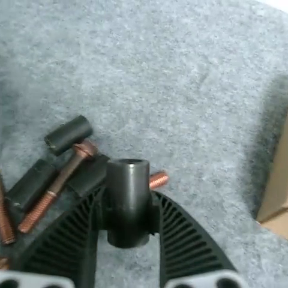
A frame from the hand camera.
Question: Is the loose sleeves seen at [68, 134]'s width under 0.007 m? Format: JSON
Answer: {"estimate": false}

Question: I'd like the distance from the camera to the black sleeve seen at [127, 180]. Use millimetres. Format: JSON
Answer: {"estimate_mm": 112}

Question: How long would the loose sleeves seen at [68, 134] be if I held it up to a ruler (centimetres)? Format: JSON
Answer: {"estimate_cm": 3.4}

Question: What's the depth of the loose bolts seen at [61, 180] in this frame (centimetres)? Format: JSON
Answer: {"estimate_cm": 18.5}

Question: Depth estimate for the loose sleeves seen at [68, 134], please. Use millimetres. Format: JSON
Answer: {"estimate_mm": 198}

